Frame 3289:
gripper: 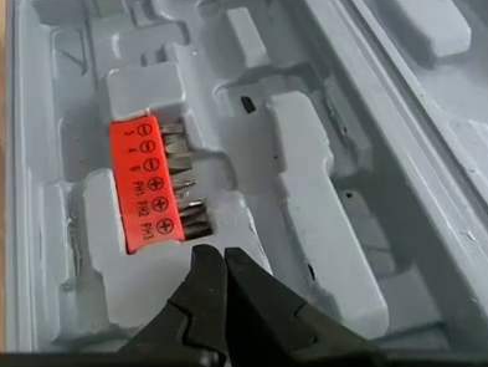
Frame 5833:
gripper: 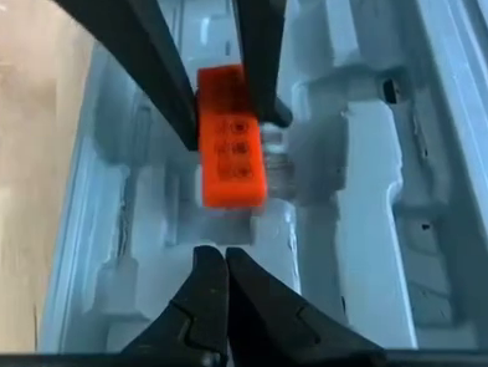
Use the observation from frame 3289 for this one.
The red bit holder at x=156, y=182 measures 0.7 in across.
